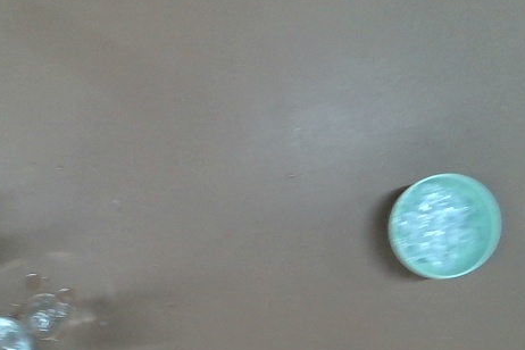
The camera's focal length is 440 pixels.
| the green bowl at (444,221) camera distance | 568 mm |
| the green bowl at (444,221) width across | 142 mm |
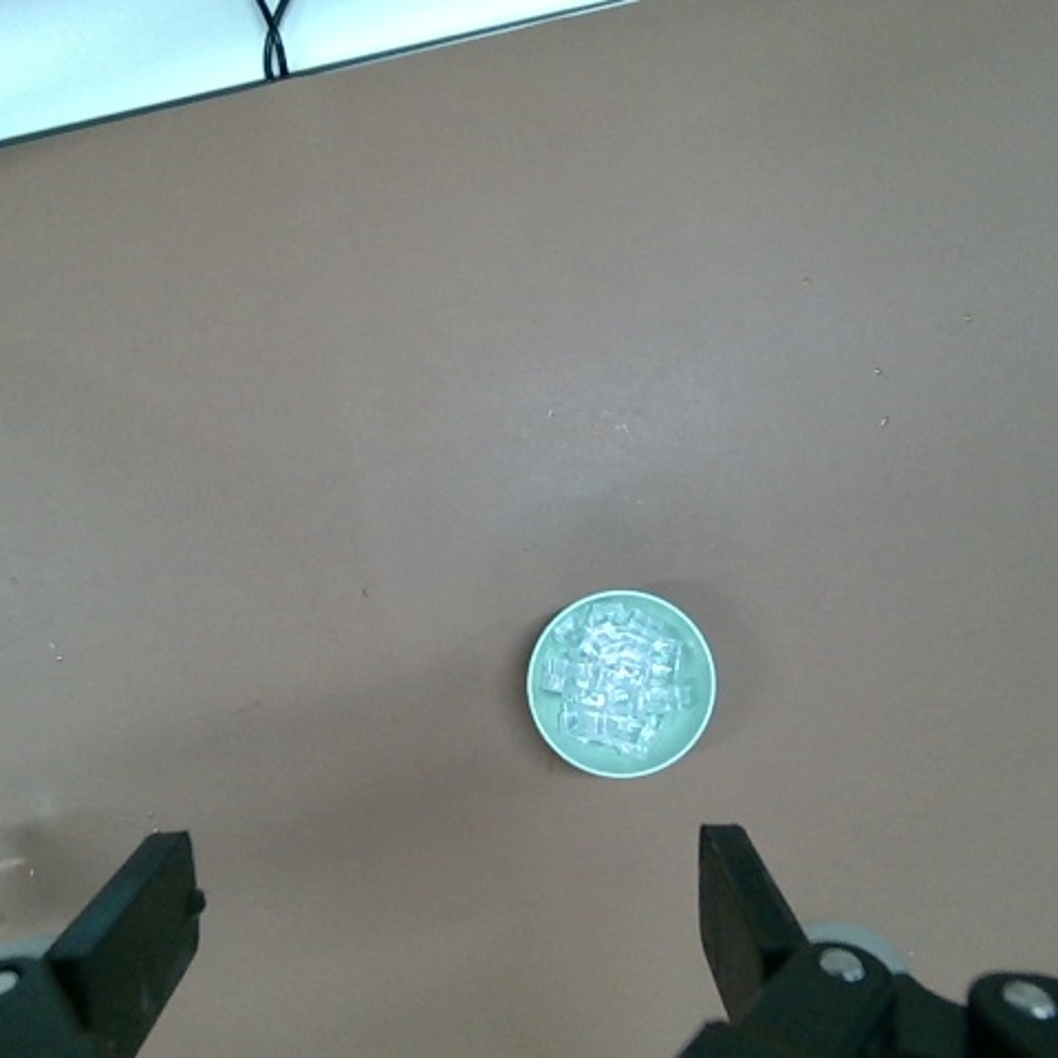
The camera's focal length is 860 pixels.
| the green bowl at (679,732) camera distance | 613 mm |
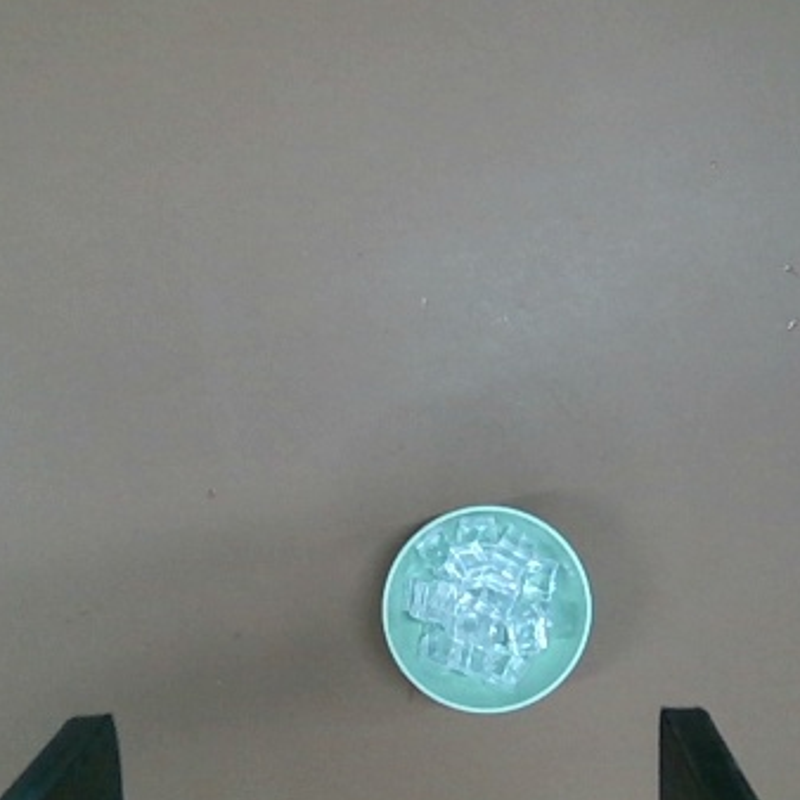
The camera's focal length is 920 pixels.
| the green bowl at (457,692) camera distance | 595 mm |
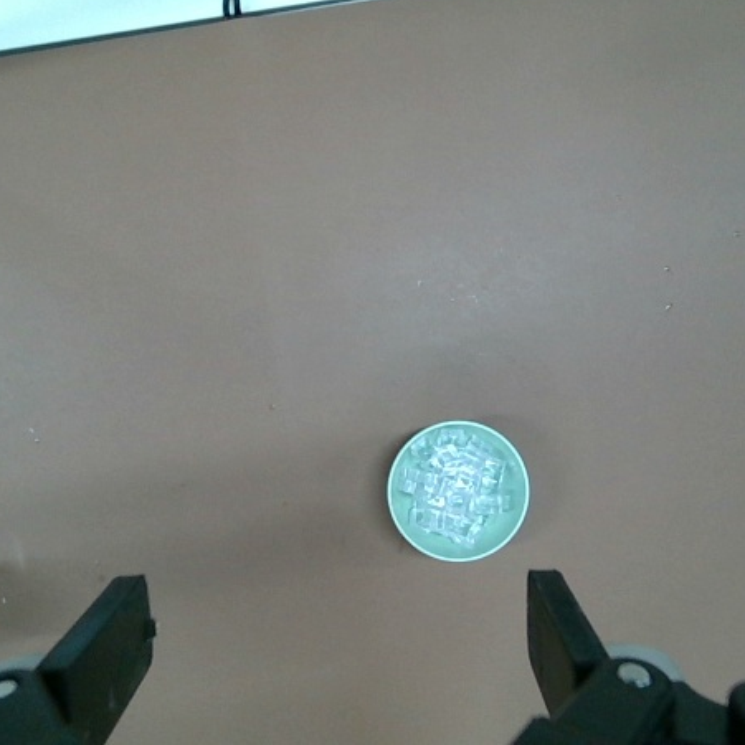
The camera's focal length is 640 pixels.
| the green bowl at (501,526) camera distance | 612 mm |
